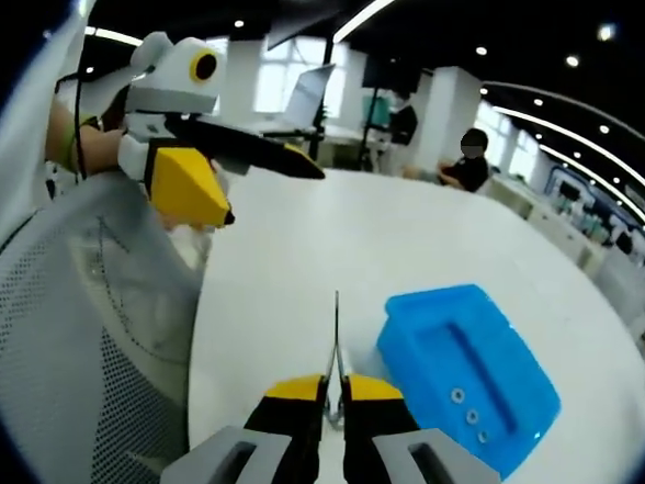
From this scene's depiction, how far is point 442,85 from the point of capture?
283.2 cm

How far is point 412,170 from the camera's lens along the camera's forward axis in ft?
6.51

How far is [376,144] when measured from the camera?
2050 millimetres

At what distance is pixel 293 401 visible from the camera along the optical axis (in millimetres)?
69

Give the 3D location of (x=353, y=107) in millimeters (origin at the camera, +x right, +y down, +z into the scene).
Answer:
(527, -2425, 3633)

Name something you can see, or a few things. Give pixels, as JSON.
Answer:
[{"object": "tweezers", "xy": [337, 331]}, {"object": "grey mesh chair", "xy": [78, 355]}]

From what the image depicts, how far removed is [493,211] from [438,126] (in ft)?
10.61

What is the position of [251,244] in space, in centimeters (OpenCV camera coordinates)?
(-9.8, 0.2, 31.2)

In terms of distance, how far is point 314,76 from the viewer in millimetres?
693

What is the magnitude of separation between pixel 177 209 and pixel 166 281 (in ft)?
0.48

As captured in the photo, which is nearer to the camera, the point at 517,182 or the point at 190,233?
the point at 190,233

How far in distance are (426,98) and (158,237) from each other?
4.86 m

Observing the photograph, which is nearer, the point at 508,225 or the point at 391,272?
the point at 391,272

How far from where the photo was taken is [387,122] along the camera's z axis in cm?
162.7

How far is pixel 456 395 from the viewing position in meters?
0.15

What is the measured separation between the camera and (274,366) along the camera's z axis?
16.8 cm

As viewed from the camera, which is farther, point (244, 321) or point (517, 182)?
point (517, 182)

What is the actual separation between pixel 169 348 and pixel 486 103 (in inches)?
230.11
